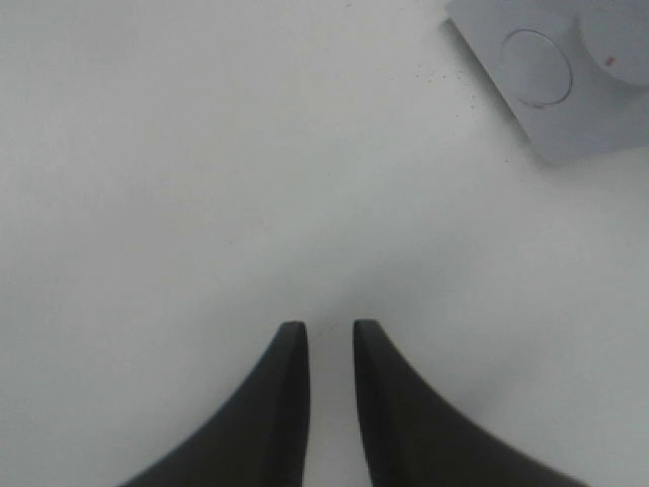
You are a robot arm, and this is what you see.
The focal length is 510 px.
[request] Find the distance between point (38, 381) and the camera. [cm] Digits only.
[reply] 19.6
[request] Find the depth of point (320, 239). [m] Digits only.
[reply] 0.229
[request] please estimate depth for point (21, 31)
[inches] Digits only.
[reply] 7.7
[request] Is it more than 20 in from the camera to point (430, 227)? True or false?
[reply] false
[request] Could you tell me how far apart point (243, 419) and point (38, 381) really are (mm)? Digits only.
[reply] 160
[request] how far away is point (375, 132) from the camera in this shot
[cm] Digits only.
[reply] 23.7
